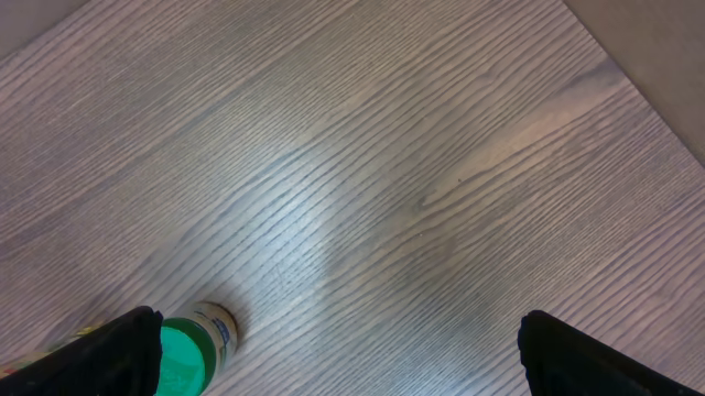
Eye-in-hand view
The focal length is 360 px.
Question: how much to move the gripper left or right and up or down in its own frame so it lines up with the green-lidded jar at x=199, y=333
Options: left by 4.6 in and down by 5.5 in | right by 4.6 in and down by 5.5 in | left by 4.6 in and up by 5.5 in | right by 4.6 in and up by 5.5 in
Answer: left by 4.6 in and down by 5.5 in

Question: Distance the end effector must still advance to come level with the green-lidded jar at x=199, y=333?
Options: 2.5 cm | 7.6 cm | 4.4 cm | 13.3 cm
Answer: 13.3 cm

